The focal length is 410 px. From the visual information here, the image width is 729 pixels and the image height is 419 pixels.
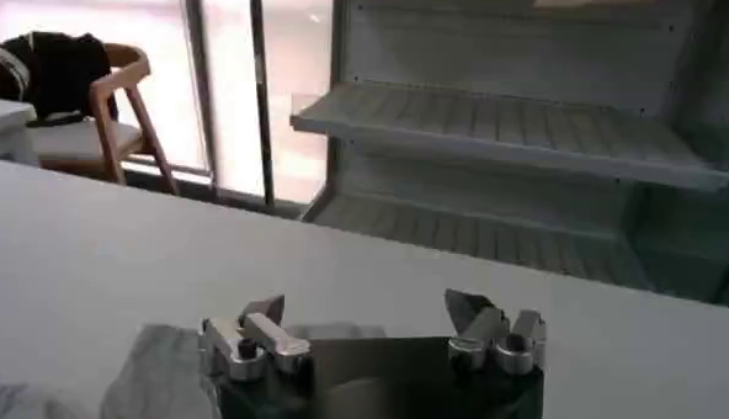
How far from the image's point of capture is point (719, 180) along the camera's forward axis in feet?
2.564

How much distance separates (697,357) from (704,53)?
38.60 inches

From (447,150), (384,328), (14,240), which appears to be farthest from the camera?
(447,150)

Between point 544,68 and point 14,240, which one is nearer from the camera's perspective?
point 14,240

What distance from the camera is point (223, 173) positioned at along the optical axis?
1.890 meters

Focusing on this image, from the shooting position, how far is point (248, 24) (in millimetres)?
1537

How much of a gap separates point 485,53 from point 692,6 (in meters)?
0.466

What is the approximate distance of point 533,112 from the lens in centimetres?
104.9

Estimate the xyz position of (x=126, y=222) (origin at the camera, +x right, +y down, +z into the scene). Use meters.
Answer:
(-0.249, 0.013, 0.419)

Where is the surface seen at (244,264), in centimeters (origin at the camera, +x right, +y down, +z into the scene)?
(-10.9, 5.0, 36.7)

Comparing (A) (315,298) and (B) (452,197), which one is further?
(B) (452,197)

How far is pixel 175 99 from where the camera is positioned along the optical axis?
5.960 ft

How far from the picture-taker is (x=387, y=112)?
101.0cm

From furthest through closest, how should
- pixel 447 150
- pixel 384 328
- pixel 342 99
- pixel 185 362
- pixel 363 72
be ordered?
pixel 363 72 > pixel 342 99 > pixel 447 150 > pixel 384 328 > pixel 185 362

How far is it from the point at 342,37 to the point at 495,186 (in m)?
0.646

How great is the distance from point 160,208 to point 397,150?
94.3cm

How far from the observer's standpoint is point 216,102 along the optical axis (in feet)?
5.697

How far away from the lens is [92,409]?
235mm

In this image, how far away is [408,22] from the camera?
1159 millimetres

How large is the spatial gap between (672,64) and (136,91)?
162.5cm

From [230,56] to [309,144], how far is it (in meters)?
0.466

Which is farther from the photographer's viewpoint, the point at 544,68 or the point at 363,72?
the point at 363,72

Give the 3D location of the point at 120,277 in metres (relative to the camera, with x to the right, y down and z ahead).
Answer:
(-0.209, 0.058, 0.342)
